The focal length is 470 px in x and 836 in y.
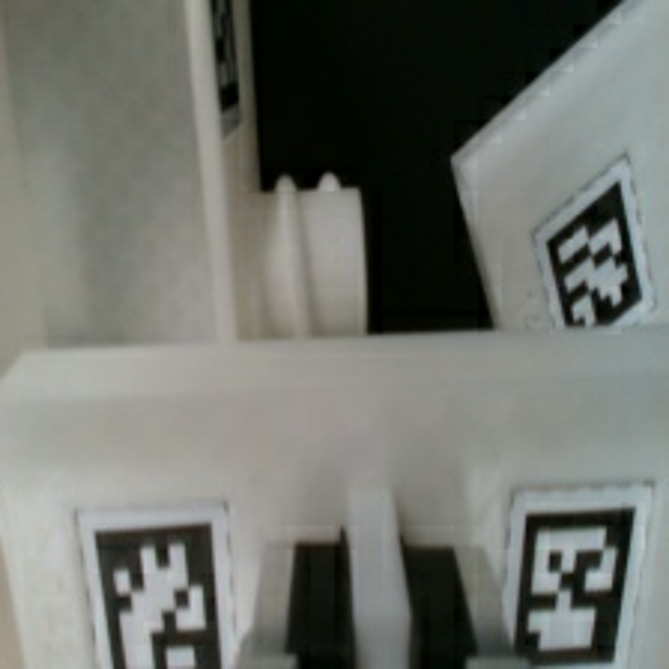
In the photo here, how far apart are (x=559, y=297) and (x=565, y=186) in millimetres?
16

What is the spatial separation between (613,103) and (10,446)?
0.132 metres

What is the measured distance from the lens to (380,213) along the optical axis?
0.131 metres

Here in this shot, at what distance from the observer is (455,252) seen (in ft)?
0.438

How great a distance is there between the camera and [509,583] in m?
0.081

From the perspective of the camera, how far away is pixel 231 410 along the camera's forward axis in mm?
73

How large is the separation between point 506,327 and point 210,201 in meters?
0.080

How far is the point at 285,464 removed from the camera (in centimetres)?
7.5

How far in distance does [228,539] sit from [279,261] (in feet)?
0.103

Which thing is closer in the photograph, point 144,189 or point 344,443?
point 344,443

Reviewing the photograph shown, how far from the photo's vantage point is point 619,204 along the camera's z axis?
0.120 m

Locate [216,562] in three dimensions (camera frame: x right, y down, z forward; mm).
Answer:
(-20, 22, 79)

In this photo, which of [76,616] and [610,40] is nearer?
[76,616]

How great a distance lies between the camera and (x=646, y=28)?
11.3cm

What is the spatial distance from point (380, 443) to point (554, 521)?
30mm

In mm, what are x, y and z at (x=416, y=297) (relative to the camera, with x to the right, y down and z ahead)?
(22, -5, 136)

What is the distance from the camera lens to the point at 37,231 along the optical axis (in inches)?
4.99

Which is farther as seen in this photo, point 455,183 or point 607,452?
point 455,183

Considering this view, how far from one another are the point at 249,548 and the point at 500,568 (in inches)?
1.66

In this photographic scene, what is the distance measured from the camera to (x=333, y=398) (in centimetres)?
7.3

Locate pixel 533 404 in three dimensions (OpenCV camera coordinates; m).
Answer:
(0.030, 0.007, 0.074)
